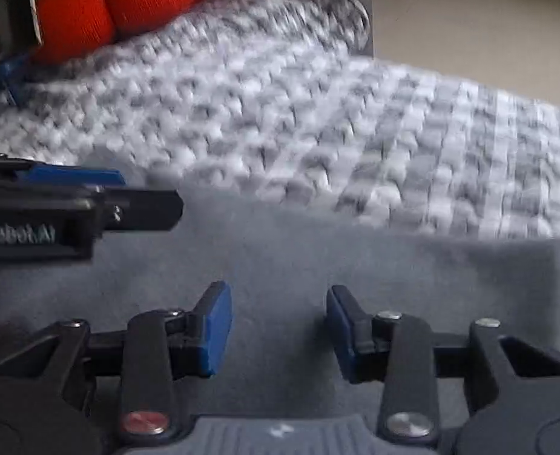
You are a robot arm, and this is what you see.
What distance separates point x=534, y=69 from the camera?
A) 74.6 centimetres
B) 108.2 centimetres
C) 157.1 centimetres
B
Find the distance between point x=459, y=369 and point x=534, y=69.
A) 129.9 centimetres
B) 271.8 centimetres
A
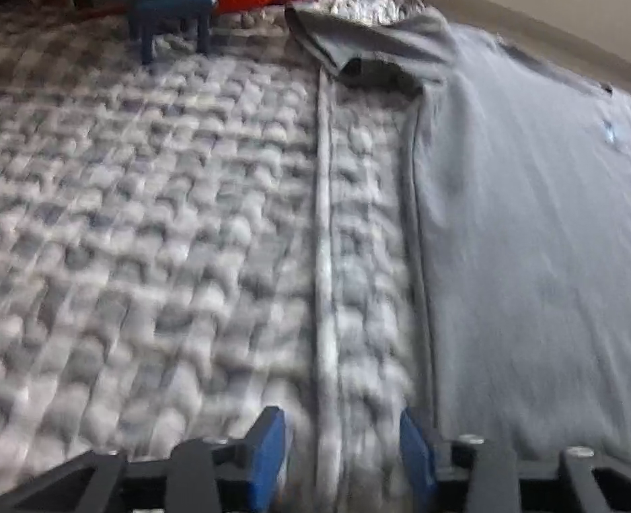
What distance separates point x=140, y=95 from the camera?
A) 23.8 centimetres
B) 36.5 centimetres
B
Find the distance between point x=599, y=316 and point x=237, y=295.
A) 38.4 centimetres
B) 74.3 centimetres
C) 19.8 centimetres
C
